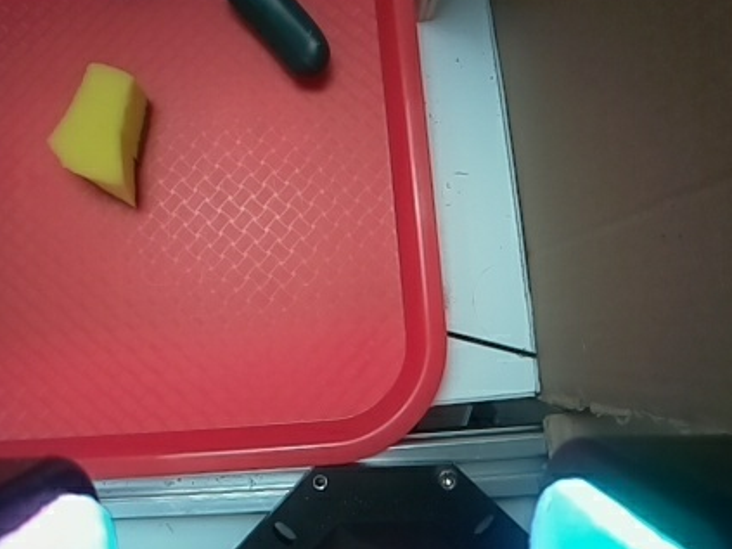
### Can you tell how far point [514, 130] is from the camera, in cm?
Around 31.5 centimeters.

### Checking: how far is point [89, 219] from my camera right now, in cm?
Around 30.3 centimeters.

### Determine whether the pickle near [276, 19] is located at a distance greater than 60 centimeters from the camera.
No.

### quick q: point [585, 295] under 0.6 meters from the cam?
Yes.

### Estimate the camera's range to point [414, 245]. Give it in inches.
Around 12.0 inches.

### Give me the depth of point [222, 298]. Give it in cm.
Around 30.5 centimeters.

